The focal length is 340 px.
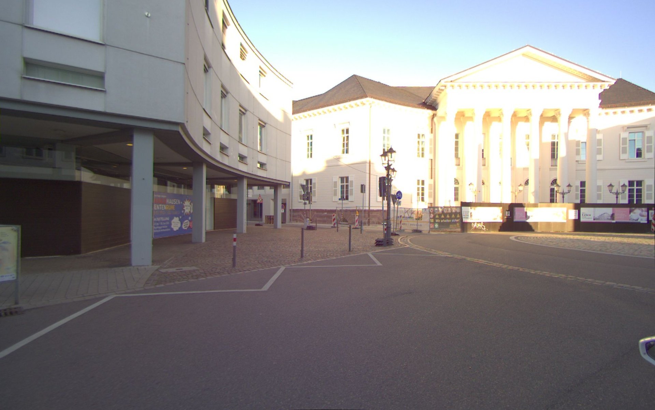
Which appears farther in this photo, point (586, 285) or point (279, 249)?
point (279, 249)

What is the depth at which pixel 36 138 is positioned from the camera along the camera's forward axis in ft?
33.2

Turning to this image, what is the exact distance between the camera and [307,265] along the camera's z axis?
906cm

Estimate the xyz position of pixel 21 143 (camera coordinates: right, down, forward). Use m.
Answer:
(-10.13, -2.01, 11.03)

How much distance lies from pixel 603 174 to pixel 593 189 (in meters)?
1.99

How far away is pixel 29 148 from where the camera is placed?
11.9 meters

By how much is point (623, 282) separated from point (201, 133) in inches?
574

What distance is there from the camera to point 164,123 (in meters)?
8.91

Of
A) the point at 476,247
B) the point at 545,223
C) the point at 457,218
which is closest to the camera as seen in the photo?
the point at 476,247

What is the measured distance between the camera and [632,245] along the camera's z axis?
45.1ft

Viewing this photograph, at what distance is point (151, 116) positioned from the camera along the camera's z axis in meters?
8.67

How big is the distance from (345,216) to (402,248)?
82.0 ft

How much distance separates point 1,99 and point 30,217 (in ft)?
12.8

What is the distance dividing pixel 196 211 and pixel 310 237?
19.2 feet

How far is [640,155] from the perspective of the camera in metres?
37.8

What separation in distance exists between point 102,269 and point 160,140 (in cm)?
440

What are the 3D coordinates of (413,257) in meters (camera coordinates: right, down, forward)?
(2.63, 1.50, 10.51)

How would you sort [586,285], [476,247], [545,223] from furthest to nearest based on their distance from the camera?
1. [545,223]
2. [476,247]
3. [586,285]

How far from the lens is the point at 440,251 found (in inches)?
475

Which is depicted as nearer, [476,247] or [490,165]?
[476,247]

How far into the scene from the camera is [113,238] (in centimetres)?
1273

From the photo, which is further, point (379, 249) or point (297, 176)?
point (297, 176)

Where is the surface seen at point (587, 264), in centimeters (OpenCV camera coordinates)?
(707, 151, 922)
